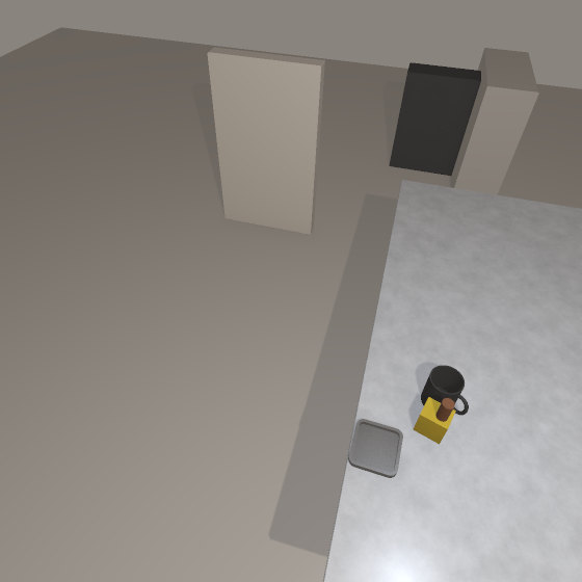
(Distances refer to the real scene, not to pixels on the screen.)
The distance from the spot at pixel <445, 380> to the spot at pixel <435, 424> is 160 millimeters.
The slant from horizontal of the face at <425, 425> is 90 deg.
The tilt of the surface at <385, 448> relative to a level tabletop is 0 deg.
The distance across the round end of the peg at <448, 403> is 29 millimeters.
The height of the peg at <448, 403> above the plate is 59 millimeters.
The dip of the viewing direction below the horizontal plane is 46 deg.
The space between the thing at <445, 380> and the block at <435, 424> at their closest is 14 millimeters.
